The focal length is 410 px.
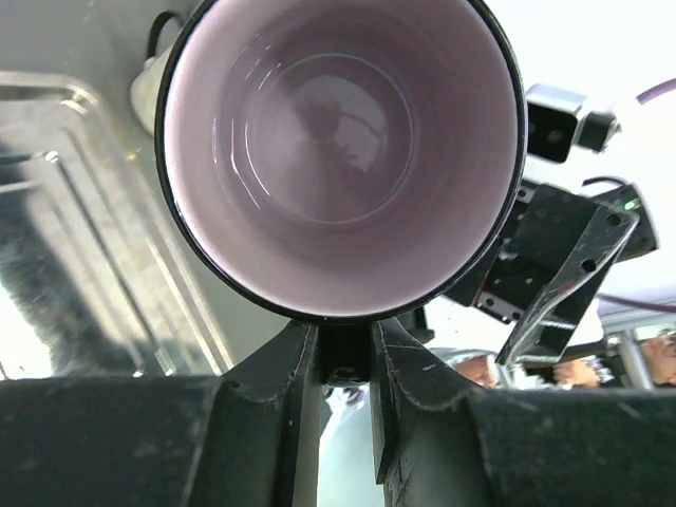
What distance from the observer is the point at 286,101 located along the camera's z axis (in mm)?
133

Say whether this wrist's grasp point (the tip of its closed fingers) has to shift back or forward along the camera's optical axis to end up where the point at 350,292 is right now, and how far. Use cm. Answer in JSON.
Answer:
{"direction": "back", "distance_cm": 3.3}

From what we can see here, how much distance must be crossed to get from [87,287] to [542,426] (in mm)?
377

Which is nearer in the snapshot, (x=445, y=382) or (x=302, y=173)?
(x=445, y=382)

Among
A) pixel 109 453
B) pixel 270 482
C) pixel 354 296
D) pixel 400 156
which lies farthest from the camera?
pixel 400 156

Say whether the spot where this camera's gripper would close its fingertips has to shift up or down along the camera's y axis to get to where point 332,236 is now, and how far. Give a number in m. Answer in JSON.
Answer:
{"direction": "up", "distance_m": 0.025}

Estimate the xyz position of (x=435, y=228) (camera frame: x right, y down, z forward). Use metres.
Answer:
(0.027, -0.007, 0.121)

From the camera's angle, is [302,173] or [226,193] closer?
[226,193]

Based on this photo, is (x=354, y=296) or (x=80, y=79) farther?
(x=80, y=79)

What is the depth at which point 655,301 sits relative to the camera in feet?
2.426

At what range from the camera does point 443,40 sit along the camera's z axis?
0.336 feet

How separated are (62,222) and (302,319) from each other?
315mm

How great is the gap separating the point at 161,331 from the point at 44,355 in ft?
0.318

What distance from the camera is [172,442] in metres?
0.033

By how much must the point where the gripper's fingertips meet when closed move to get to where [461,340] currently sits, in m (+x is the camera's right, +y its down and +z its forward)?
(0.153, 0.094, 0.389)

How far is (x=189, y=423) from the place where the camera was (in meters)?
0.036

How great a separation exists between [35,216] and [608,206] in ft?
1.327

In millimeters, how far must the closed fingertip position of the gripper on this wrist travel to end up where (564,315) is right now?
174

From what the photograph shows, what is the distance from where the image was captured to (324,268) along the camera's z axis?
12.5cm

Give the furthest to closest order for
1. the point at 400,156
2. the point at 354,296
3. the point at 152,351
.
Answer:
the point at 152,351 → the point at 400,156 → the point at 354,296

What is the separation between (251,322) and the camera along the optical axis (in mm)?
483

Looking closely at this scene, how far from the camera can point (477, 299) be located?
294mm

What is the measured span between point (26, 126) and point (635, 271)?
0.878m

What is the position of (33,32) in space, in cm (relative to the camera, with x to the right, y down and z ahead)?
(-27.1, -19.4, 35.7)

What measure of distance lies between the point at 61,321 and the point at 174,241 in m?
0.129

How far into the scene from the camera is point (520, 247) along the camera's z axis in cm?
27.7

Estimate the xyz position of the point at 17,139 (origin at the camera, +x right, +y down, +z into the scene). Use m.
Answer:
(-0.256, -0.090, 0.320)
